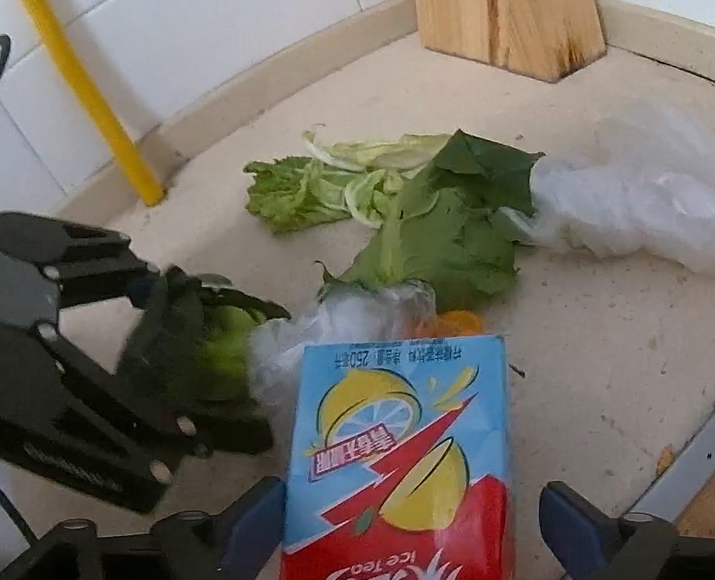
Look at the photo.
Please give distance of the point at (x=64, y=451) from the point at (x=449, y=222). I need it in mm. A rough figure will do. ~184 millimeters
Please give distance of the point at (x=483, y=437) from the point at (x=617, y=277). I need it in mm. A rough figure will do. ~145 millimeters
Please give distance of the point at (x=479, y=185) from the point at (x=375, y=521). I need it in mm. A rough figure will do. ~185 millimeters
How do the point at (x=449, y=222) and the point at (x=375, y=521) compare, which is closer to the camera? The closer one is the point at (x=375, y=521).
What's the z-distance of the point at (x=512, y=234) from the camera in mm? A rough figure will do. Estimated at 240 millimeters.
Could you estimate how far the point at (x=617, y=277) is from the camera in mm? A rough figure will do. About 228 millimeters from the camera.
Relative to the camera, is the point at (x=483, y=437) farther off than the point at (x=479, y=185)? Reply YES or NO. NO.
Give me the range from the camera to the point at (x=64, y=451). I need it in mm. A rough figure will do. Depth: 143 millimeters.
